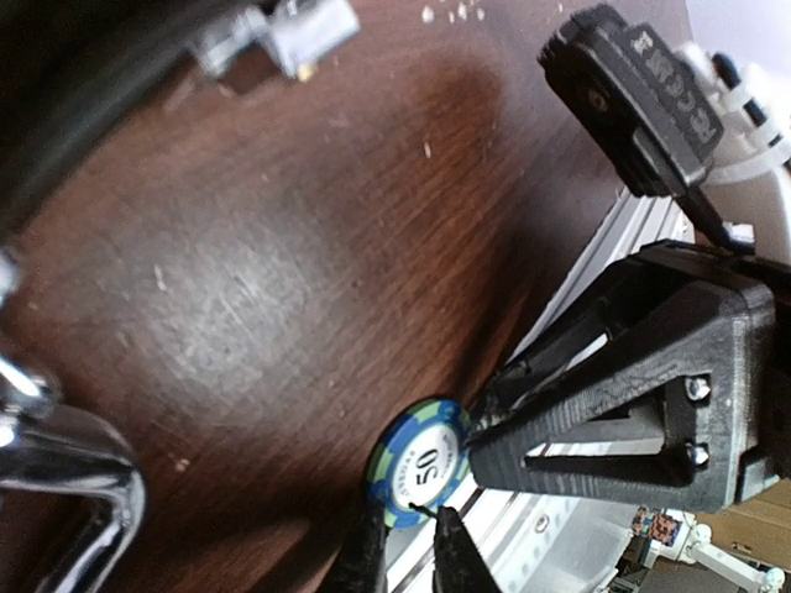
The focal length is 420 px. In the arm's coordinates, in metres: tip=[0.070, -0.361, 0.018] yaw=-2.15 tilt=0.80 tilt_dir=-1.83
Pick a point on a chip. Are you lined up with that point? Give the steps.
Chip: at (418, 457)
Where the gripper would land if lowered straight down: (378, 502)
Gap right in the picture ≈ 0.012 m
Gap up in the picture ≈ 0.010 m
Picture right, in the arm's axes = (cos(yaw), sin(yaw)) = (cos(-2.15), sin(-2.15)) = (-0.547, -0.837)
Picture up, in the arm's axes = (-sin(yaw), cos(yaw)) = (0.837, -0.547)
Move = gap right × picture right + gap up × picture up = 0.012 × (-0.547, -0.837) + 0.010 × (0.837, -0.547) = (0.002, -0.016) m
Goal = tip + move = (0.070, -0.361) + (0.002, -0.016) = (0.072, -0.377) m
Distance to move = √(0.002² + (-0.016)²) = 0.016 m
Lined up (within 0.02 m)? 0.016 < 0.02, so yes
